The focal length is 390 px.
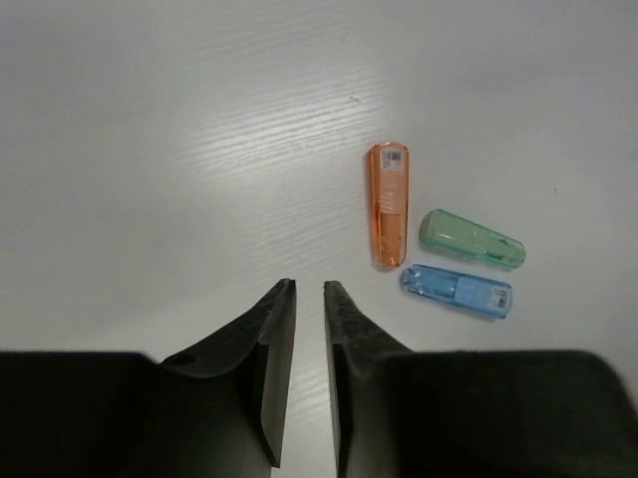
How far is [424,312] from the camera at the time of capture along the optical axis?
0.27 metres

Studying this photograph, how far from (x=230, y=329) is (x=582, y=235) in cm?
31.9

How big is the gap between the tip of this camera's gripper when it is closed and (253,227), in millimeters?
107

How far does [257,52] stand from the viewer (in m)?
0.25

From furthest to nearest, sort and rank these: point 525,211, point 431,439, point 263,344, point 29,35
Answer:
point 525,211 → point 29,35 → point 263,344 → point 431,439

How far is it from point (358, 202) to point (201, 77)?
127mm

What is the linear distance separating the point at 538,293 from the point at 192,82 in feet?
0.95

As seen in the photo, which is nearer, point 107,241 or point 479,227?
point 107,241

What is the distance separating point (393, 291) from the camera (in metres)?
0.27

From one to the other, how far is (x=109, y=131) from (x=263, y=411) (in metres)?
0.21

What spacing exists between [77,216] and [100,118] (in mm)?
59

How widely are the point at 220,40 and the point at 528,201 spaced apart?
249 millimetres

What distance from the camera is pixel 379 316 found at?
0.869 ft

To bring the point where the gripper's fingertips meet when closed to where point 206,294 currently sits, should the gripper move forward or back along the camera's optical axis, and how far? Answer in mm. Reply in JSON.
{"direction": "forward", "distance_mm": 88}

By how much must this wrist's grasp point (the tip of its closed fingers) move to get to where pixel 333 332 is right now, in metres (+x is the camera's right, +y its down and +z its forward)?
(0.009, 0.005, -0.056)

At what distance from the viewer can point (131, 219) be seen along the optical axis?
0.23 m

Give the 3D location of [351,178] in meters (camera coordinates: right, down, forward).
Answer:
(0.020, -0.044, 0.263)

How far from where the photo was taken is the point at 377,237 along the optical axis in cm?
25.9

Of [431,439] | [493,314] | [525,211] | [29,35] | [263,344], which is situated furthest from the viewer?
[525,211]

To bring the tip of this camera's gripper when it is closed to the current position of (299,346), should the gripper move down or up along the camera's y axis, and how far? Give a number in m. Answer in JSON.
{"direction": "down", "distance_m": 0.049}

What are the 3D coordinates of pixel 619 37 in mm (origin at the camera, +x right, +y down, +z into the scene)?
(253, -176, 329)

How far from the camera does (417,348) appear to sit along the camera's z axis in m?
0.27

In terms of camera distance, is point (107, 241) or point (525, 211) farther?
point (525, 211)

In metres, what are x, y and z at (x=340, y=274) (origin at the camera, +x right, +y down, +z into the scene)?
(0.012, 0.020, 0.259)

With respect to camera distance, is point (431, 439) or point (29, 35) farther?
point (29, 35)

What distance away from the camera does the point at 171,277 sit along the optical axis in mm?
233

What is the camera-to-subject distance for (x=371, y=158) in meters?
0.26
